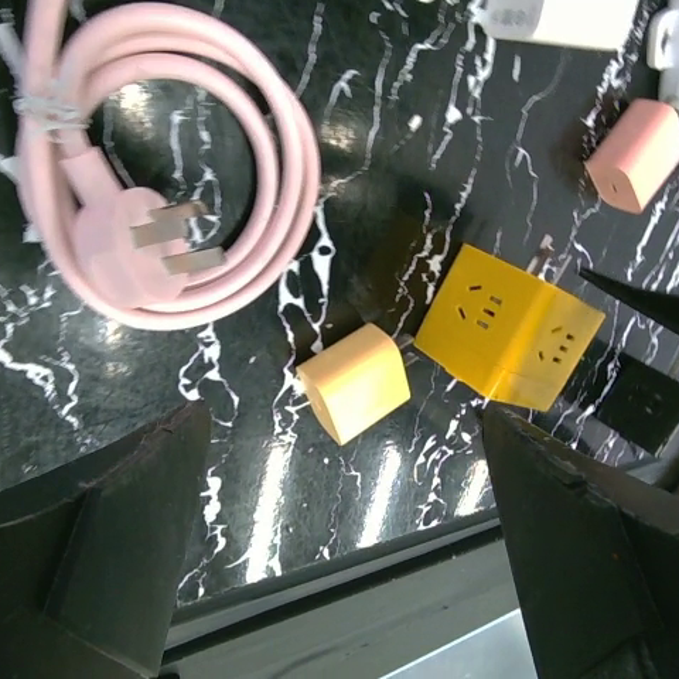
quick one: in the image, would the small yellow plug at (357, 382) go down or up to get to the white adapter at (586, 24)?
up
In the camera view, which way is the small yellow plug from the white adapter: left or right?
left
Determine whether a 20 cm forward translation of the gripper leaves the fingertips short of the point level with the white adapter. (Y/N)
N
